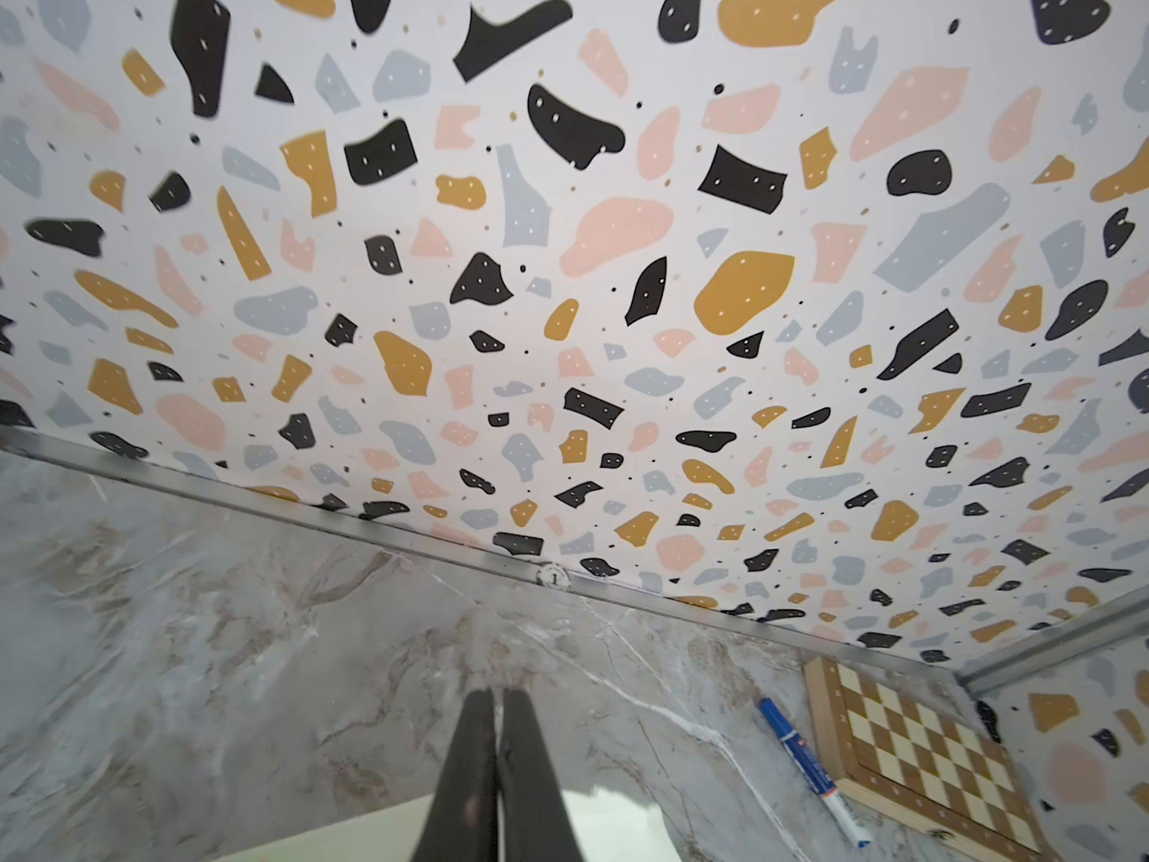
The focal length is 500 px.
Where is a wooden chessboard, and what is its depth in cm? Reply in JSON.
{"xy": [913, 764], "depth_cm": 51.0}
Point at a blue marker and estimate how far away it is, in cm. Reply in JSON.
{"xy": [794, 745], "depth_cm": 49.4}
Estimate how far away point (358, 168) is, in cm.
30.2
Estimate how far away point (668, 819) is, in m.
0.424
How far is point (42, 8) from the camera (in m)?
0.254
